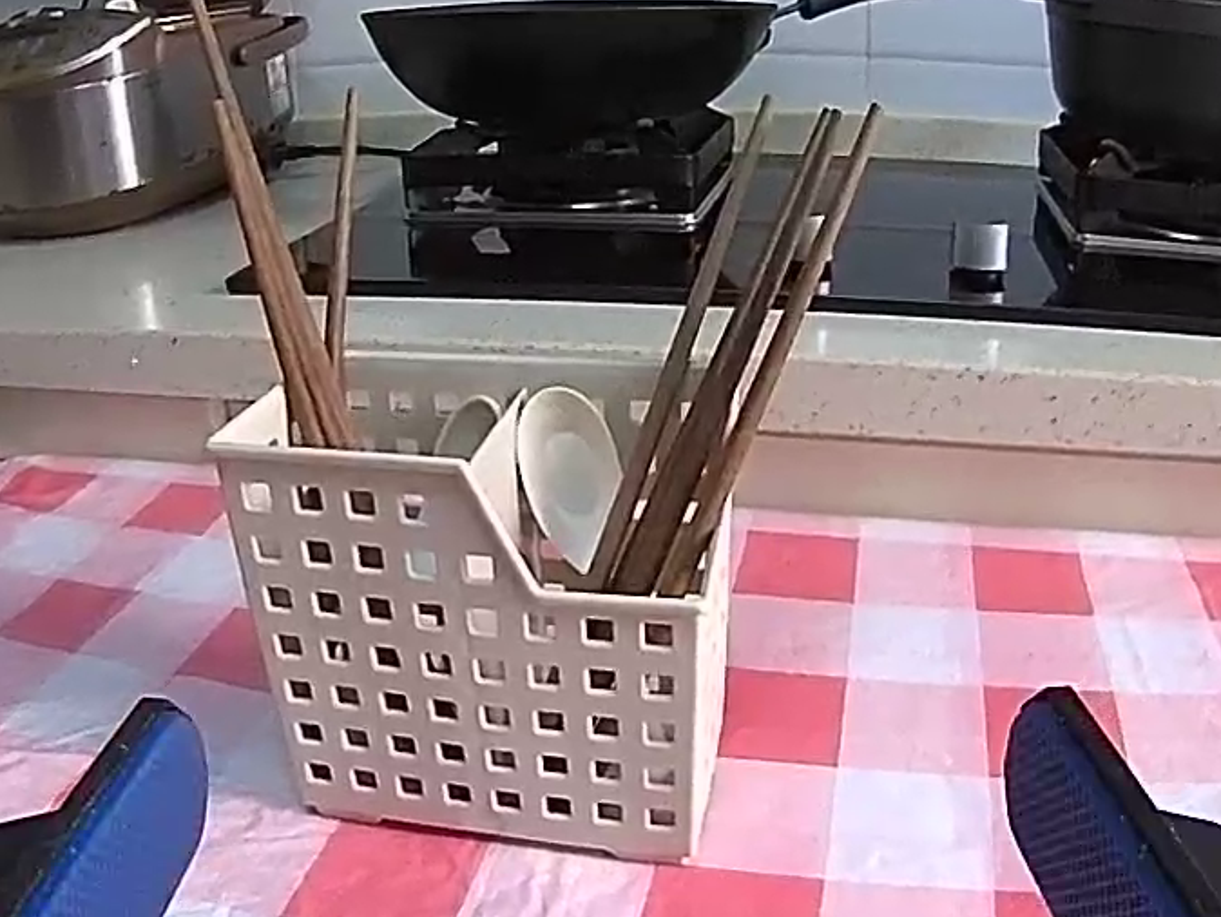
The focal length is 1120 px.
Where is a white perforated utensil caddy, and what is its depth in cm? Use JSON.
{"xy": [444, 689], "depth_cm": 33.2}
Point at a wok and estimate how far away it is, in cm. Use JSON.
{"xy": [535, 67], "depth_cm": 70.5}
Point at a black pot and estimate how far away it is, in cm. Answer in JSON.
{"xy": [1191, 58], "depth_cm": 60.8}
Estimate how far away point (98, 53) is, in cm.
78.8
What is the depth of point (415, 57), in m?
0.741
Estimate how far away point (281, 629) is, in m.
0.336
